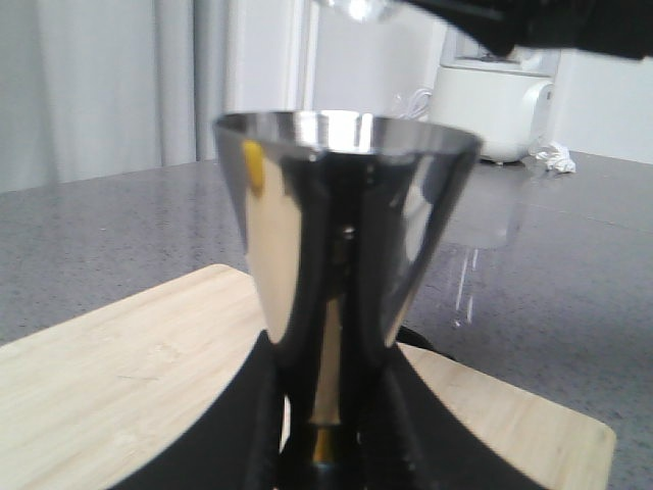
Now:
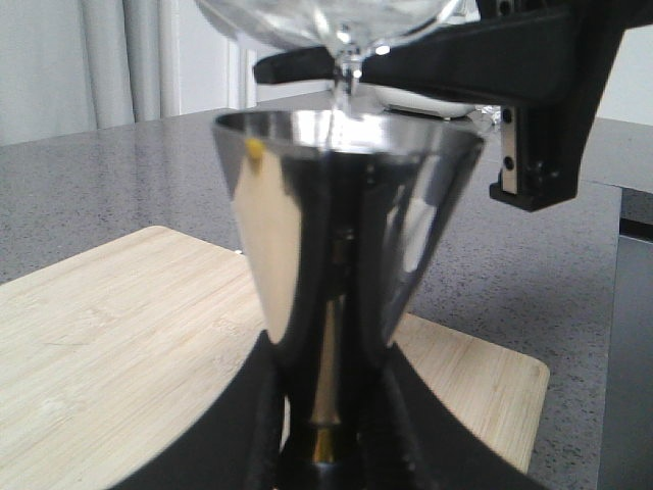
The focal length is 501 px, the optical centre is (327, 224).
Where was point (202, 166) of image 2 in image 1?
hidden
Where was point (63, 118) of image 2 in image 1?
[133, 156]
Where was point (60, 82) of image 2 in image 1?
[132, 123]
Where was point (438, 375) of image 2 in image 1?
[499, 433]
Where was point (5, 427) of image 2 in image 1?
[83, 457]
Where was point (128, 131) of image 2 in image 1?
[190, 169]
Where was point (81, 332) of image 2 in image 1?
[151, 366]
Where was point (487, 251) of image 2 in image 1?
[544, 303]
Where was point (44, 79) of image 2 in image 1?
[118, 120]
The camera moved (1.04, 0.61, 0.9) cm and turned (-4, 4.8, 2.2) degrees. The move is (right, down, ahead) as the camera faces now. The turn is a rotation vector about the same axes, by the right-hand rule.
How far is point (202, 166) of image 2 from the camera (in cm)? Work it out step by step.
In image 1: hidden, so can't triangulate
Depth by eye ≈ 57.0 cm
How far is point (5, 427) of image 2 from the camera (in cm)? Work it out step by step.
In image 1: (83, 457)
Lens distortion: small
Without the rotation = (83, 457) rotated by (4, -4.8, -2.2) degrees = (46, 435)
Shift in x = 46 - 5 = 41 px
Pixels from centre = 46 - 327 = -281 px
Depth = (focal length * move right - pixels from centre * move ahead) / shift = (501 * 1.04 - (-281) * 0.9) / 41 = (521.04 - (-252.9)) / 41 = 773.94 / 41 = 18.9 cm
